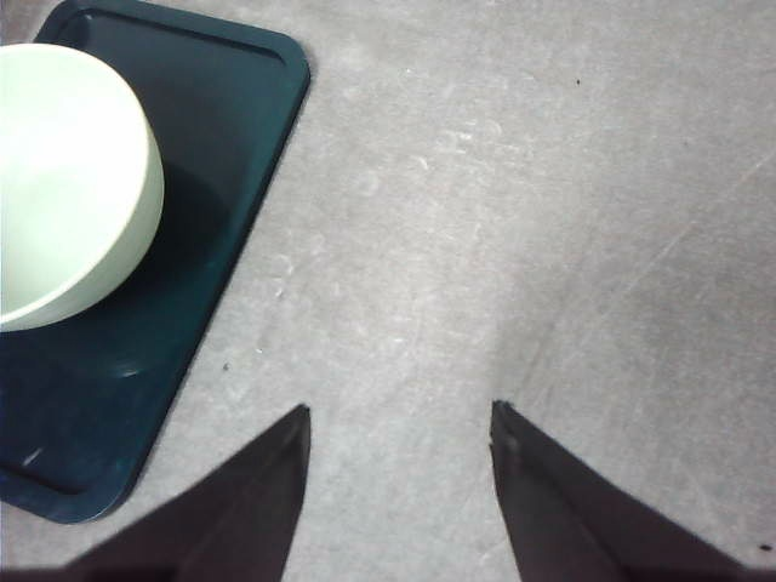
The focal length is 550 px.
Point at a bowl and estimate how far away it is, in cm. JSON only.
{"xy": [81, 178], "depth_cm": 28.4}
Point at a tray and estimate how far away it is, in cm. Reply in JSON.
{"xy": [90, 382], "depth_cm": 26.0}
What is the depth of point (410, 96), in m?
0.303
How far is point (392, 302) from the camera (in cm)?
26.9
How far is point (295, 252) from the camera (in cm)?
27.9
